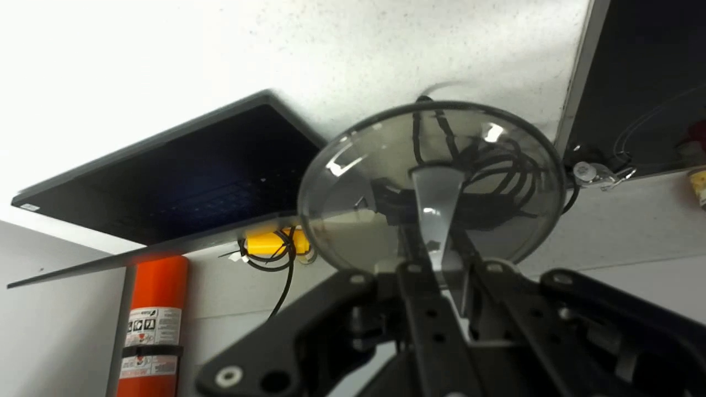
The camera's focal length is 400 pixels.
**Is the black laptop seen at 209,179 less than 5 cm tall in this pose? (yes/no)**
no

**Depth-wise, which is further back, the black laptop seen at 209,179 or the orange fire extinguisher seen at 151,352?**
I think the orange fire extinguisher.

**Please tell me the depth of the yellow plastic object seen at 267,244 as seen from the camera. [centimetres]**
About 61.3 cm.

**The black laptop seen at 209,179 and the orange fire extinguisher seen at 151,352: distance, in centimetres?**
The distance is about 35.8 cm.

